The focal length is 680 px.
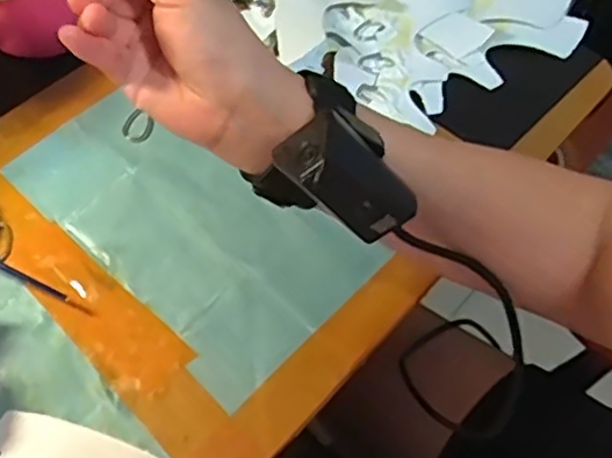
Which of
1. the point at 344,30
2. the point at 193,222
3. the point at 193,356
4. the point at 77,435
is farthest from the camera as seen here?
the point at 344,30

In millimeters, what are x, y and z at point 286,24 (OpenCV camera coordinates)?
(-17, -174, 573)

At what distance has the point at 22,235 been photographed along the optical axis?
1.504 feet

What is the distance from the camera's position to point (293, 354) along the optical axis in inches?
17.60

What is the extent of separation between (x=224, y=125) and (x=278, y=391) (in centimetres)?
18.5

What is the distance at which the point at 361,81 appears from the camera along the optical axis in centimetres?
57.2

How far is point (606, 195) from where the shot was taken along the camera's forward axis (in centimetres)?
38.6

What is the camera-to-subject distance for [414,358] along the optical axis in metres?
0.616

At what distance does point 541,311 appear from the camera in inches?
16.50

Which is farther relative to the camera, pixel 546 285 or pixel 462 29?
pixel 462 29

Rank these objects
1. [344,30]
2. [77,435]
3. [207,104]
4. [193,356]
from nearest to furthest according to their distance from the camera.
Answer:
[207,104], [77,435], [193,356], [344,30]

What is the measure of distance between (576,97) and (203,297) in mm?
381

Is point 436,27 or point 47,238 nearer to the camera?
point 47,238

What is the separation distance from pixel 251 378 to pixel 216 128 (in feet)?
0.585

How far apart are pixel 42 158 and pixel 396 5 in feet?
1.093

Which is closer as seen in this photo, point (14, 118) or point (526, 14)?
point (14, 118)

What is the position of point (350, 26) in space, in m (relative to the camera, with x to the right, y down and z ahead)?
(0.037, -0.177, 0.594)

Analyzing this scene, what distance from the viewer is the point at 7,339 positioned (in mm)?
421

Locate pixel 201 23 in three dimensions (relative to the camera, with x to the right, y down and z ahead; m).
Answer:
(-0.049, -0.097, 0.311)

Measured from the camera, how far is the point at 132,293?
1.489ft

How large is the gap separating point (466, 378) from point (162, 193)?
0.302 metres

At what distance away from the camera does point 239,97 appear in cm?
32.1

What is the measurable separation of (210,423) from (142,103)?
199mm
